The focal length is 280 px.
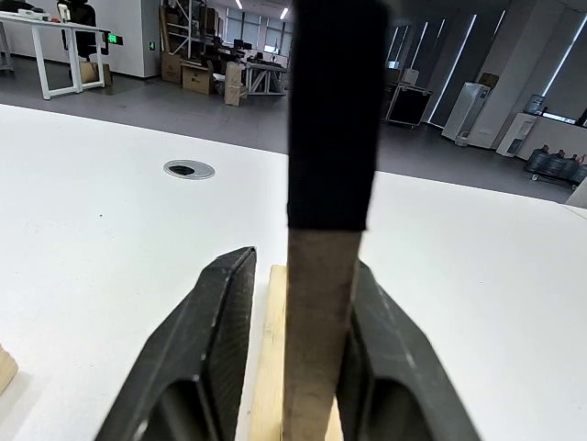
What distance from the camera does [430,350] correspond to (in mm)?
57

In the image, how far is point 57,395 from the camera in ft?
0.407

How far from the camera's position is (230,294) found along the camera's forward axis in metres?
0.065

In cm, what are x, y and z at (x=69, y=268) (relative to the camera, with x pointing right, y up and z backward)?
(-14.7, -2.0, -18.6)

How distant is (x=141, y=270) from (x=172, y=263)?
2.1 cm

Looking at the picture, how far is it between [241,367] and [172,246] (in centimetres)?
17.5

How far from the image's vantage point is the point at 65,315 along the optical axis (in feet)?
0.517

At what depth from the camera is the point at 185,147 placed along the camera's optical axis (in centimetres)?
38.5

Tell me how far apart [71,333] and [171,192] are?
6.77 inches

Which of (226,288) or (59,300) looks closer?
(226,288)

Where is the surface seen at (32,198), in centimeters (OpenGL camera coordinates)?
(-22.2, 3.4, -23.9)

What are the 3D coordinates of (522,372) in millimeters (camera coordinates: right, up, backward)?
(150, -86, -179)

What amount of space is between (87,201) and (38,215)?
0.037 meters

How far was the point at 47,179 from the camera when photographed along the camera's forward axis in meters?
0.267

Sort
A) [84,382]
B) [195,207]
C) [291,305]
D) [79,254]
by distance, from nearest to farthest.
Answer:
[291,305]
[84,382]
[79,254]
[195,207]

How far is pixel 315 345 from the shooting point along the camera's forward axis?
63mm

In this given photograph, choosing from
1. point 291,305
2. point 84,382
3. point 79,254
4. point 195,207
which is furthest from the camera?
point 195,207

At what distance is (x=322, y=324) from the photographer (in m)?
0.060

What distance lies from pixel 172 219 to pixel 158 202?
0.033 metres

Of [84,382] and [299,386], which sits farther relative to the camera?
[84,382]

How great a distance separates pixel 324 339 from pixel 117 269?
7.19 inches

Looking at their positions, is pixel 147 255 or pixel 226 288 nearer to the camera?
pixel 226 288

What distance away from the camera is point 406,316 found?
6.1 centimetres
